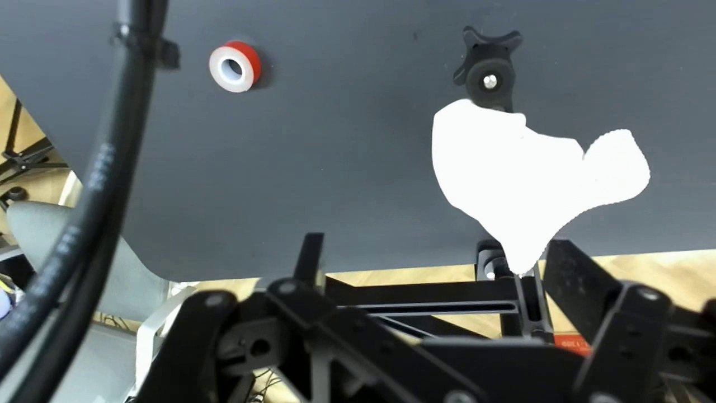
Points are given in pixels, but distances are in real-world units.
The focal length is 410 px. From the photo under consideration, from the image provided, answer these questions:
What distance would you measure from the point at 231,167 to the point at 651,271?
1336mm

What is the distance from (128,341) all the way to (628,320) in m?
1.653

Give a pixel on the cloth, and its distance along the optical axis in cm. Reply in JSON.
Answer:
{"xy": [520, 168], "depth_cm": 23.6}

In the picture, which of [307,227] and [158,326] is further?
[158,326]

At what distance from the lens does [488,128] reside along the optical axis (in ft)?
0.770

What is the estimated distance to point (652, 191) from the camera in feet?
1.621

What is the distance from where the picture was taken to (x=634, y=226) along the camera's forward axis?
530mm

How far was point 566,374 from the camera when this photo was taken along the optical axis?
0.283 feet

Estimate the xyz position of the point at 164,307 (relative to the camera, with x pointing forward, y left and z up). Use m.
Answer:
(1.318, 0.629, -0.332)

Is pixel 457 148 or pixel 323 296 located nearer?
pixel 323 296

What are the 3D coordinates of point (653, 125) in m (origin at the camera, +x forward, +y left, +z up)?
(0.446, -0.317, 0.085)

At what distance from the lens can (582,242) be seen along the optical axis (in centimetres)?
55.7

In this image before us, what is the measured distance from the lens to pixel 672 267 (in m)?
1.276

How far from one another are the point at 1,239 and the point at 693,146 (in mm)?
2114

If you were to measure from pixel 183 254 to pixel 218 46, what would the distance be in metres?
0.383

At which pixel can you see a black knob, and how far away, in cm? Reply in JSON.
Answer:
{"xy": [493, 73], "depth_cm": 21.5}

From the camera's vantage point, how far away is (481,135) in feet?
0.778

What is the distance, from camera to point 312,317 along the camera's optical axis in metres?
0.097

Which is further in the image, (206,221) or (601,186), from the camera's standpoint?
(206,221)

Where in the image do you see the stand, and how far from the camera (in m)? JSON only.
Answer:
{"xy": [419, 294], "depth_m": 0.411}
